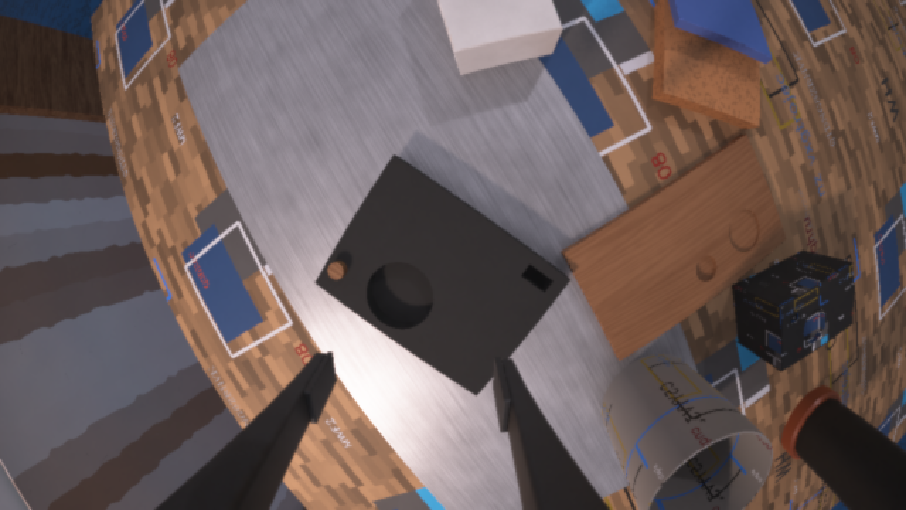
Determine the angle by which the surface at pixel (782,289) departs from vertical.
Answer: 0 degrees
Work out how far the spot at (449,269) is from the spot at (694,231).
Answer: 18.9 centimeters
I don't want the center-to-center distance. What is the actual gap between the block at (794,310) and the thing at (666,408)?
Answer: 5.2 centimeters
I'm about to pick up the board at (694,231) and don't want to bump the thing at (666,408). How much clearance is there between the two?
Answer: 1.3 centimeters
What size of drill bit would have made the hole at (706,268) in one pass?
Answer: 2.1 centimeters
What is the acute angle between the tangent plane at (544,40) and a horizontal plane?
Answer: 90 degrees
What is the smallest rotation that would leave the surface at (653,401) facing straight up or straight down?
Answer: 89 degrees
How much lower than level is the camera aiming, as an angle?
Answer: 80 degrees
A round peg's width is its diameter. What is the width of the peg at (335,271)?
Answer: 1.2 centimeters
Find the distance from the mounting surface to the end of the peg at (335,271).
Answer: 0.8 centimeters
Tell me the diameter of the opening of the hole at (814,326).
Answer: 2.8 centimeters
